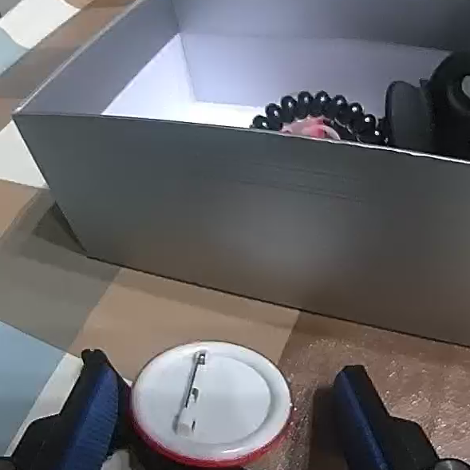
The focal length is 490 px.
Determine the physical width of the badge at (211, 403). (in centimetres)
4.0
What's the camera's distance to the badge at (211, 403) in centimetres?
11.7
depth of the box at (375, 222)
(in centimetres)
10.4
